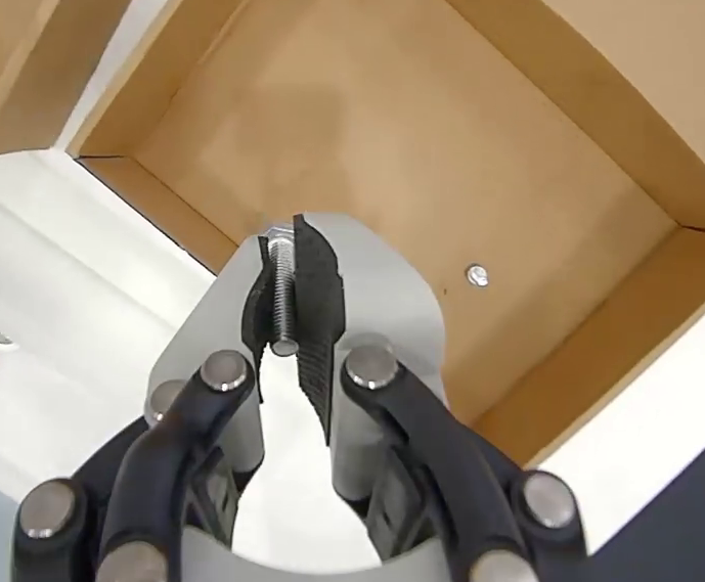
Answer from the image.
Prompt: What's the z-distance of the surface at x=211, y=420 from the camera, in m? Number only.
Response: 0.081

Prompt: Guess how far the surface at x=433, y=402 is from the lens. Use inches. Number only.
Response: 3.3

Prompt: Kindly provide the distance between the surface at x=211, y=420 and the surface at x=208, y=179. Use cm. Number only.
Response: 26.2

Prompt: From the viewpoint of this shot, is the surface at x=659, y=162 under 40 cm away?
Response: Yes

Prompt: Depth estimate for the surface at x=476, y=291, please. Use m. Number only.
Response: 0.339

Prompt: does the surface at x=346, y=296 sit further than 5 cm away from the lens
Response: Yes

